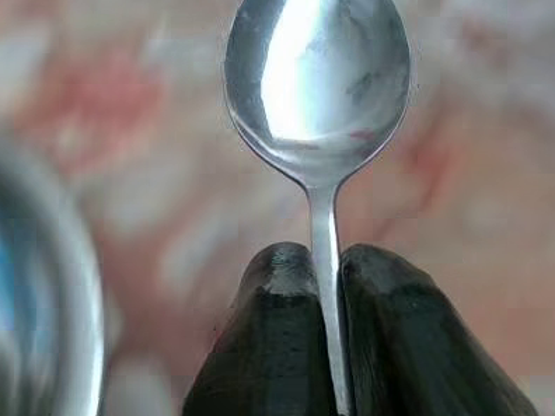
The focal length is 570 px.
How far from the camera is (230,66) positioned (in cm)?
12.8

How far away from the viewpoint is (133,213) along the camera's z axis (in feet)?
0.548

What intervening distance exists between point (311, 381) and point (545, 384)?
4.52 inches

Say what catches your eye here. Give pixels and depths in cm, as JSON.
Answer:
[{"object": "spoon", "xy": [318, 60], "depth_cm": 12.6}]

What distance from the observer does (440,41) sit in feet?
0.870

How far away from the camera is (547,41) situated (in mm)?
281

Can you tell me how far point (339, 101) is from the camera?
0.125 m

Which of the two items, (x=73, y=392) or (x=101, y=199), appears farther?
(x=101, y=199)

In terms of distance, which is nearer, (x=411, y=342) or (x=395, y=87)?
(x=411, y=342)

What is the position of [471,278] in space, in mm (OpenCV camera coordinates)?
(57, 21, 169)

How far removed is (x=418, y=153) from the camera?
20.3 cm

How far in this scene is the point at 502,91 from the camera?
243 mm

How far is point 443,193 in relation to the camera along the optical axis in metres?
0.189

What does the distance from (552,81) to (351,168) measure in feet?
0.585

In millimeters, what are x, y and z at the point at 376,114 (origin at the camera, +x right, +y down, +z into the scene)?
(21, -21, 125)

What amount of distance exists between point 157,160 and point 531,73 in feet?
0.576

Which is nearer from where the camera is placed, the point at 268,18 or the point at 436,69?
the point at 268,18

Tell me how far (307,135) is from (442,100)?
0.415 ft
